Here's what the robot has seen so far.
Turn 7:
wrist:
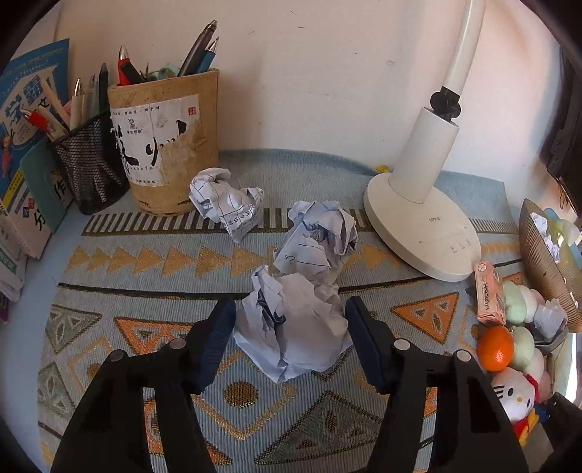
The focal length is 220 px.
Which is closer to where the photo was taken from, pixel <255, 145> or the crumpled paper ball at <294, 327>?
the crumpled paper ball at <294, 327>
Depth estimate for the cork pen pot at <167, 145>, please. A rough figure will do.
approx. 132 mm
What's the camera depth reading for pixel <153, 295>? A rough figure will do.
approx. 131 mm
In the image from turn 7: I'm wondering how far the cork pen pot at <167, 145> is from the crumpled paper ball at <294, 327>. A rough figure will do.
approx. 144 mm
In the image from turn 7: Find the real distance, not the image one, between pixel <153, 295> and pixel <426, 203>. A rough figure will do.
approx. 276 mm
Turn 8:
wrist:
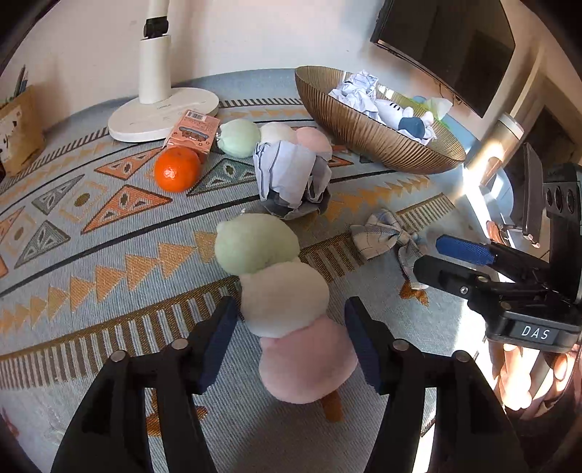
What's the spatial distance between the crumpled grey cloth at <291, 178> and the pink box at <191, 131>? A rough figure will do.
approx. 114 mm
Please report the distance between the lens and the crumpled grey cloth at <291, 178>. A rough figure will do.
approx. 138 mm
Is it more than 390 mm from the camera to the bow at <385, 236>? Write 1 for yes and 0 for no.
0
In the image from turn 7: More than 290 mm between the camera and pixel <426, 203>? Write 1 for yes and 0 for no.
0
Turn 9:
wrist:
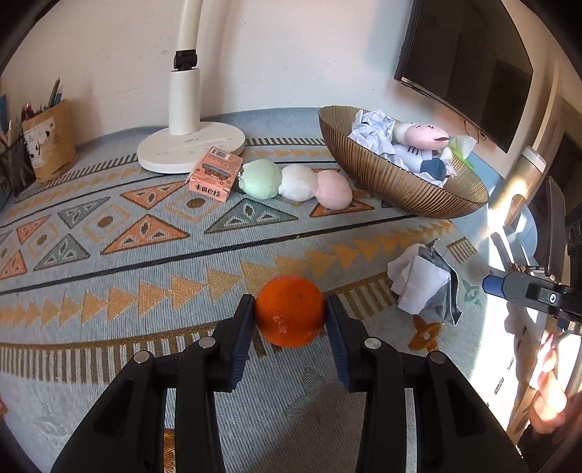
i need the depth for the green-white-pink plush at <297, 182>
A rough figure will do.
approx. 208 mm
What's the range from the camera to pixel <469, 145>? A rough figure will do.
approx. 352 mm
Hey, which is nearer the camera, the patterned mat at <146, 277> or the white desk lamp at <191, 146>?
the patterned mat
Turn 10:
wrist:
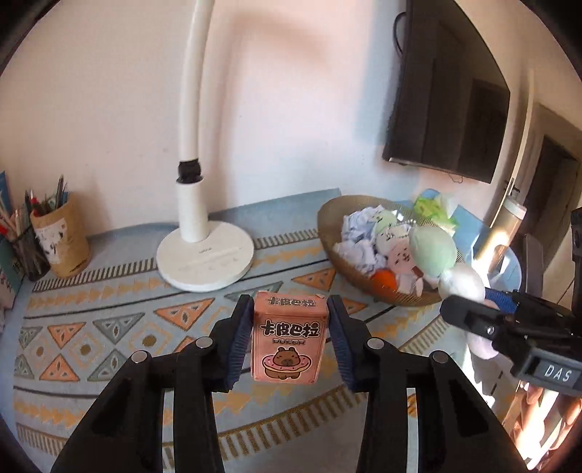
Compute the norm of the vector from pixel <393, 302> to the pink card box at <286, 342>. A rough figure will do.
approx. 184 mm
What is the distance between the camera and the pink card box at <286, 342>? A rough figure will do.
approx. 109 mm
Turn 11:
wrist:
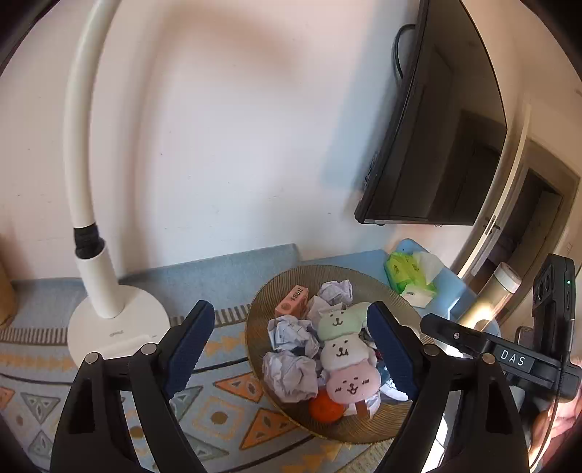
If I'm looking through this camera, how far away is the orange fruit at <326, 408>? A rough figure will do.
approx. 178 mm
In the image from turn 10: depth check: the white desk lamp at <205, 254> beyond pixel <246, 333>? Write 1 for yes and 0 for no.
1
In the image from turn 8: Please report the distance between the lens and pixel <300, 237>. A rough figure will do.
approx. 165 mm
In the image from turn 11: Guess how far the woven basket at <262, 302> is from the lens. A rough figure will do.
approx. 258 mm
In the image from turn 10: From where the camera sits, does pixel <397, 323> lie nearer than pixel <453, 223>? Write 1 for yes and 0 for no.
1
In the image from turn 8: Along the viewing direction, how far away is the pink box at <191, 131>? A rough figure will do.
approx. 172 mm
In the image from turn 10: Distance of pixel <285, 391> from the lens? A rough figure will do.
approx. 191 mm
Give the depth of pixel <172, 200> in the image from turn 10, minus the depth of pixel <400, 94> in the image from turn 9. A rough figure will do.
-57 mm
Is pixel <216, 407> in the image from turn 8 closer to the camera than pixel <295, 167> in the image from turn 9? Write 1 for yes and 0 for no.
1
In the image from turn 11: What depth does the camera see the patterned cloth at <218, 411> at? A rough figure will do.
approx. 185 mm
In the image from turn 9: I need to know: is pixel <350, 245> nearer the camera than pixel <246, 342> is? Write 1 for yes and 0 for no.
0
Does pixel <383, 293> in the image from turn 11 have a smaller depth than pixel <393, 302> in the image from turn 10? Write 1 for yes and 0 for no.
0
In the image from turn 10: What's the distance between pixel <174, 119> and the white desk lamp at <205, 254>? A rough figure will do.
approx. 221 mm
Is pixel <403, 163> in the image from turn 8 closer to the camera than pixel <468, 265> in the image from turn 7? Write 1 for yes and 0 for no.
0
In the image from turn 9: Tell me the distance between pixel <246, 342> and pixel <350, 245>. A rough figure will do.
approx. 135 mm
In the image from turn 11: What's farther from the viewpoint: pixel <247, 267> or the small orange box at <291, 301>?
pixel <247, 267>
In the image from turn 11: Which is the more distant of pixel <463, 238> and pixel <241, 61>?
pixel <463, 238>
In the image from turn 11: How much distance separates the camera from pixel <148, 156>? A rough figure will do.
approx. 213 mm
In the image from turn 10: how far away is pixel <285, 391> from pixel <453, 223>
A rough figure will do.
approx. 539 mm
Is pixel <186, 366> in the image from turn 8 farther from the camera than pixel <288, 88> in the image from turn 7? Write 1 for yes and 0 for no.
0
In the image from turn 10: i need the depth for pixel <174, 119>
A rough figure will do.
approx. 278 mm
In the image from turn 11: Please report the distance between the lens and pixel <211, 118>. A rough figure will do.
approx. 226 mm
